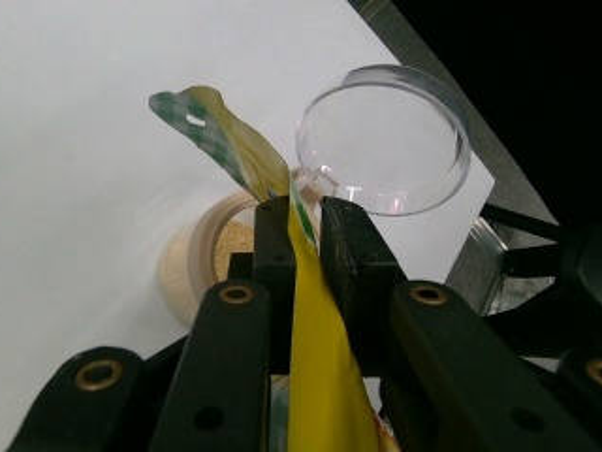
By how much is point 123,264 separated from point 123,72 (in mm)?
137

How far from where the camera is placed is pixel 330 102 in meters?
0.181

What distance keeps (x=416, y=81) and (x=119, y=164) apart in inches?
7.84

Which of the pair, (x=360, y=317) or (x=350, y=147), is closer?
(x=360, y=317)

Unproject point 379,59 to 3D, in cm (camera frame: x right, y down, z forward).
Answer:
(7.7, -16.7, 41.7)

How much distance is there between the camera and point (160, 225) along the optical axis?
278 millimetres

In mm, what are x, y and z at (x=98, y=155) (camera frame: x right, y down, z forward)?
(-136, -48, 264)

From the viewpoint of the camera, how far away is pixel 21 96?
24.4cm

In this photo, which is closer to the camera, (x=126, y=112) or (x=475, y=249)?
(x=126, y=112)

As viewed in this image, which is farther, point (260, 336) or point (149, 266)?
point (149, 266)

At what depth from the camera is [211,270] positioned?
0.650 ft

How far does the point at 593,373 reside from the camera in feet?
0.212

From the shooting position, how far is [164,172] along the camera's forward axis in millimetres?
285

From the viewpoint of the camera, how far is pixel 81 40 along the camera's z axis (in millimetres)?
270

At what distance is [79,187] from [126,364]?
23.2 cm

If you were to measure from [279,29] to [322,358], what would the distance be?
348mm

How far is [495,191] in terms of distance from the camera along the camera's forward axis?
5.223ft

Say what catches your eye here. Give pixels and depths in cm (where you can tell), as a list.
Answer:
- yellow packet (318, 360): 7.4 cm
- clear lid (382, 142)
